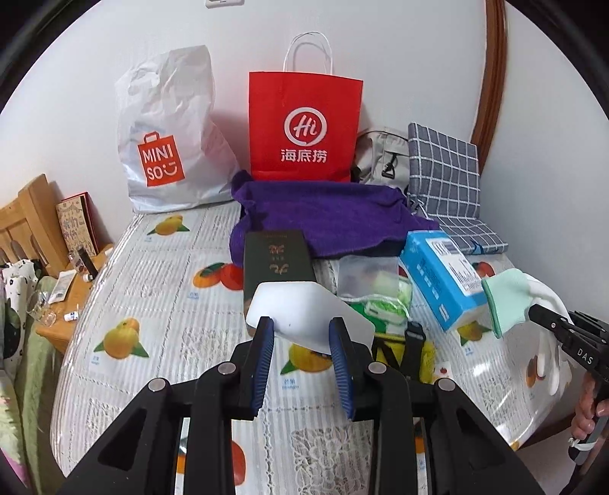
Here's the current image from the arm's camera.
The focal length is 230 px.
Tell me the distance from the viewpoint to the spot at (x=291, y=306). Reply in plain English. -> It's 12.6cm away.
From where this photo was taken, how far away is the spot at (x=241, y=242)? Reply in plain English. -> Depth: 31.1cm.
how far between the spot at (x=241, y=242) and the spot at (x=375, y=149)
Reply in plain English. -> ~38.2cm
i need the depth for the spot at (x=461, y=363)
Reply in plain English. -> The spot at (x=461, y=363) sits about 23.7cm away.
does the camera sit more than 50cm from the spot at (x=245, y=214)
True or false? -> false
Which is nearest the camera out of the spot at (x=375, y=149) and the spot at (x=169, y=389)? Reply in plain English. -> The spot at (x=169, y=389).
